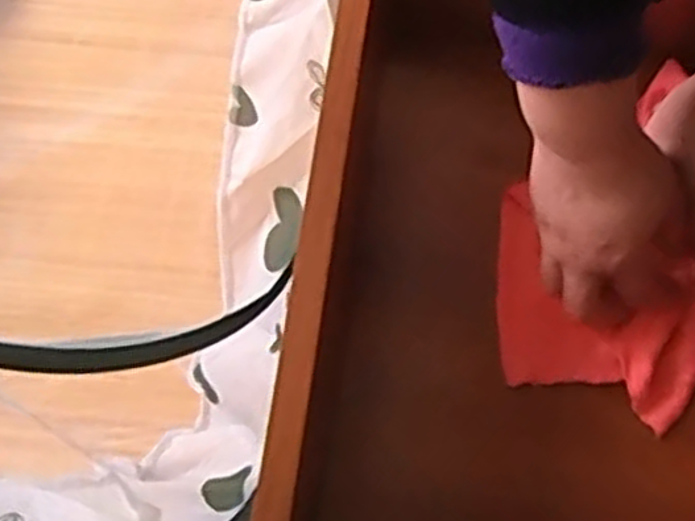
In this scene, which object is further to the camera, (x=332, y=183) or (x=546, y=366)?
(x=546, y=366)

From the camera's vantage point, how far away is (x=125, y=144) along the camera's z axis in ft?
2.498

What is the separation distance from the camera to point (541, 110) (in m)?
0.432

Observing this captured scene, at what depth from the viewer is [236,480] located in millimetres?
617

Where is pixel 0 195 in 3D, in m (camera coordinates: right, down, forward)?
(-0.282, -0.055, 0.751)

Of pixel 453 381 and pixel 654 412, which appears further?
pixel 453 381

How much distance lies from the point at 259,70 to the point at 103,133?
0.180m

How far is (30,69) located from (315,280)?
1.492 ft

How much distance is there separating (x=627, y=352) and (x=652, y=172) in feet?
0.451

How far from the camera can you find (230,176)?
593 millimetres

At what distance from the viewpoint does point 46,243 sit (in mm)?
733

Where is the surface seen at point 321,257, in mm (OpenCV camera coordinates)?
(-13, -2, 467)

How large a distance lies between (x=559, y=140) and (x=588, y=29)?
0.223 feet

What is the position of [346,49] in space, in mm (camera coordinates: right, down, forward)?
(0, -121, 498)

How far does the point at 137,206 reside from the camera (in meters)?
0.739

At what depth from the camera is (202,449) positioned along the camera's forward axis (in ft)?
1.835

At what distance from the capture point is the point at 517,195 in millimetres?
572

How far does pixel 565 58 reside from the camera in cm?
38.8

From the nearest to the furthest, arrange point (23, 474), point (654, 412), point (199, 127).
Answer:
1. point (23, 474)
2. point (654, 412)
3. point (199, 127)

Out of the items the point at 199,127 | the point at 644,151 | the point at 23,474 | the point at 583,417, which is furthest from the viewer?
the point at 199,127

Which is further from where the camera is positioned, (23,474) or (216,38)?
(216,38)

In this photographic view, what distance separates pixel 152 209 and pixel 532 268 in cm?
33.4

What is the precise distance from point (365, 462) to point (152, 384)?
0.563 feet
